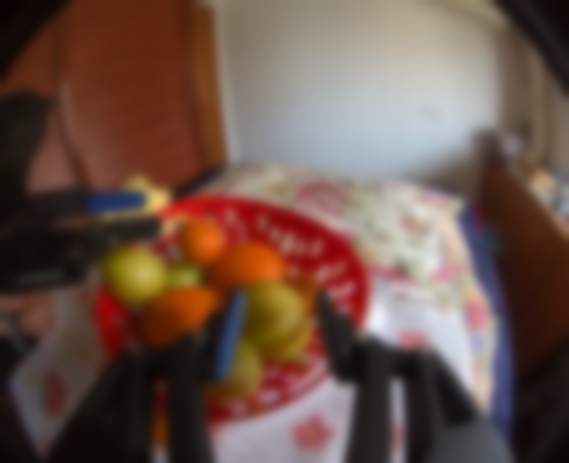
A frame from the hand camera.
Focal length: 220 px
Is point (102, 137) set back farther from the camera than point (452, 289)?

yes

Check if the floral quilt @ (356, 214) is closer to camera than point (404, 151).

yes

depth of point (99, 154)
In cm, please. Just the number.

60.0

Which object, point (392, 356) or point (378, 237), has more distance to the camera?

point (378, 237)

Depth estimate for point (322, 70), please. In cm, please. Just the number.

138.5

